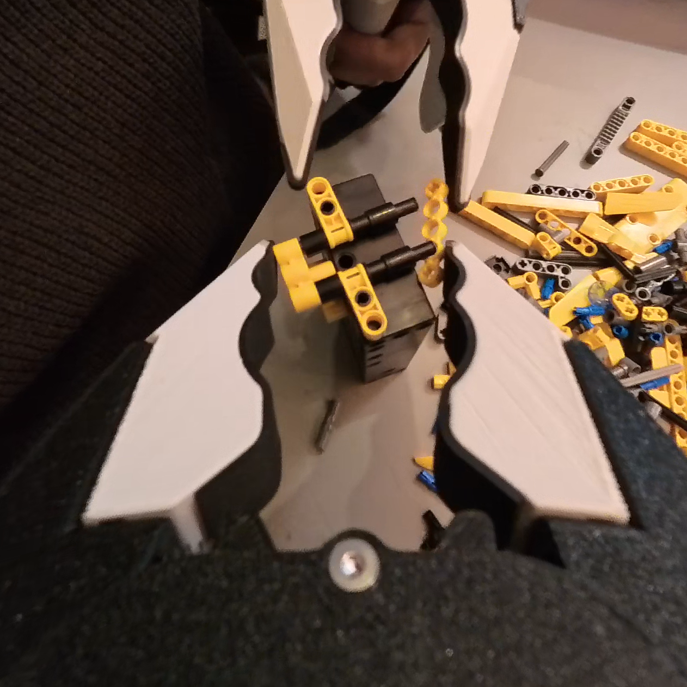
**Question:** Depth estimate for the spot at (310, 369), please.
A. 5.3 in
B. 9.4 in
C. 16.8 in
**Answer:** B

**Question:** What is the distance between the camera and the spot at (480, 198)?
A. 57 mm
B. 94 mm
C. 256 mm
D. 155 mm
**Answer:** C

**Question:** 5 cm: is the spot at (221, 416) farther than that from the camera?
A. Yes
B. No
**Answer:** A

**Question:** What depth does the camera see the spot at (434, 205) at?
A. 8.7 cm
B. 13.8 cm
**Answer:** B

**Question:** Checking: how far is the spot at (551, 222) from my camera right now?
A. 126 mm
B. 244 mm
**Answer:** B

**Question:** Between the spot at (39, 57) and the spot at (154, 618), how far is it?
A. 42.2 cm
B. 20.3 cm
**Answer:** B

